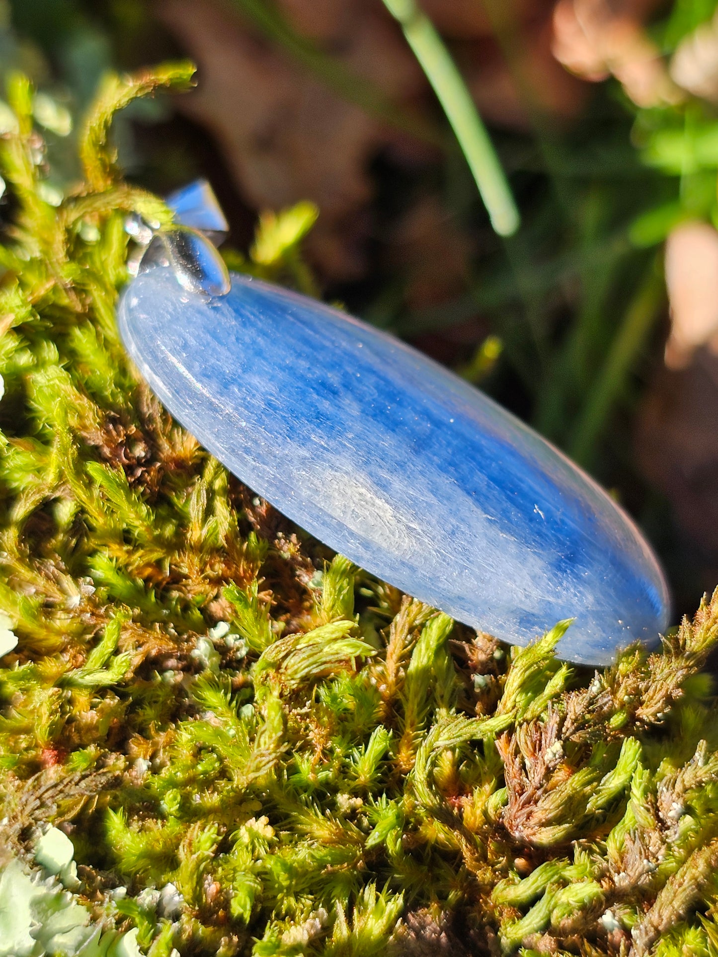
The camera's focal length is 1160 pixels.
Along the camera's viewing axis, the pendant loop seen at (x=185, y=241) is 3 in out.
